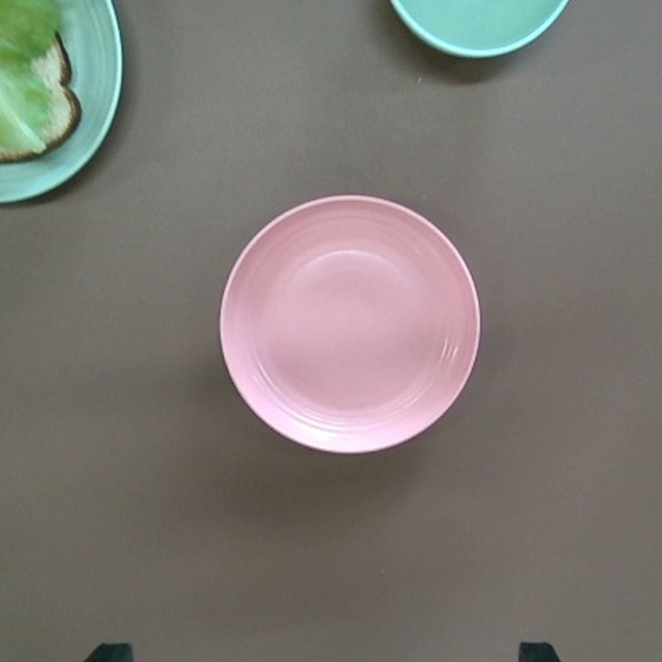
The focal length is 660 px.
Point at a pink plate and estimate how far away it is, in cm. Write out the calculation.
Pixel: (351, 310)
Edge pixels: (221, 325), (479, 325)
Span in pixels = 479 - 221 = 258 px
True span ~ 19.6 cm
Depth = focal length * true span / span in pixels = 660 * 19.6 / 258 = 50.1 cm
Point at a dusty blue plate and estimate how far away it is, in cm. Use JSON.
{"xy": [477, 29], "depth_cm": 45.3}
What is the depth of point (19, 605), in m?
0.57
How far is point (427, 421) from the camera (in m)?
0.52
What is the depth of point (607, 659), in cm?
63.0
